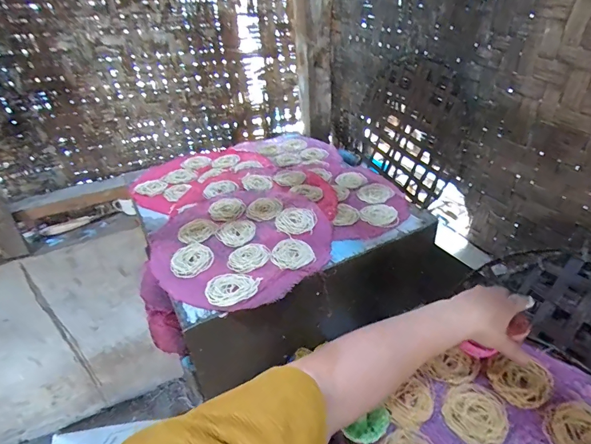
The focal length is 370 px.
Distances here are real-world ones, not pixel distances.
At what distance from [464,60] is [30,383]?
5.116ft

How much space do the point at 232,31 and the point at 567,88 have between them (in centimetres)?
90.5

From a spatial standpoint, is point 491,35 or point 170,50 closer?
point 491,35

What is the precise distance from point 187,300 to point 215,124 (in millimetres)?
778

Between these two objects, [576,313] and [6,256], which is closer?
[576,313]

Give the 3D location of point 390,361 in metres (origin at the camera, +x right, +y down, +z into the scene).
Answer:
(0.092, 0.135, 0.358)

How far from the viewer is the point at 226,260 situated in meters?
0.658

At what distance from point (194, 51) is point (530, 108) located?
0.907 m

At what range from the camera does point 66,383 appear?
1273 millimetres

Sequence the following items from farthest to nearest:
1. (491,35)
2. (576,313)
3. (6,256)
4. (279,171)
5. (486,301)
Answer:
(6,256) > (279,171) > (491,35) > (576,313) > (486,301)

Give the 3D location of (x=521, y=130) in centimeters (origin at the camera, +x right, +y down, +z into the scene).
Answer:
(43.6, -17.7, 71.3)

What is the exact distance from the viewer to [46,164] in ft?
3.501

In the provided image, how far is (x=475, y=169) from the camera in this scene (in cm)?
85.4

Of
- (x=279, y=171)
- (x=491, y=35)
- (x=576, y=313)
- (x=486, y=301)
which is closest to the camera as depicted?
(x=486, y=301)

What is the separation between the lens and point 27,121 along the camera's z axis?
1023mm

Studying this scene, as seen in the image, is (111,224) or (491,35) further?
(111,224)

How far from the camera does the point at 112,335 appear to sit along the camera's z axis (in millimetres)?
1277

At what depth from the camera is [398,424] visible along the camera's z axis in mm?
447

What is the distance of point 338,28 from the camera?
114.8 cm

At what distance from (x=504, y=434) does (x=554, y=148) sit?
0.500 metres

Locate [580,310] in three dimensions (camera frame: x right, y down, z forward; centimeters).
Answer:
(42.8, 13.4, 55.6)

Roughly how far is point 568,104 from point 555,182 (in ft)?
0.465

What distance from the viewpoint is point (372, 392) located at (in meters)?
0.355
